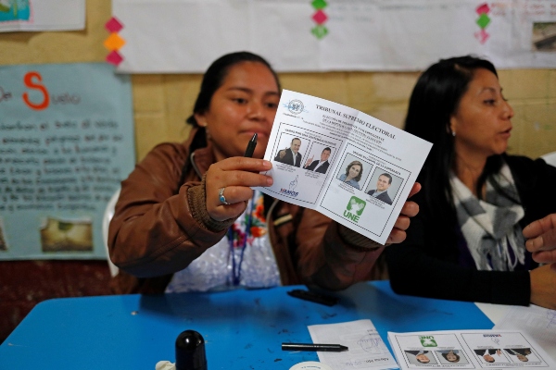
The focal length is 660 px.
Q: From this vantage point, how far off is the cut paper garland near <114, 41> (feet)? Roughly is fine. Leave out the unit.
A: 7
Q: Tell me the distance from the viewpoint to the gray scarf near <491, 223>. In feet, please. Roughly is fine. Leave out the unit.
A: 6
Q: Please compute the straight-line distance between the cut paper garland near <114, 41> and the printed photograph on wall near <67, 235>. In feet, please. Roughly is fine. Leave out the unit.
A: 2
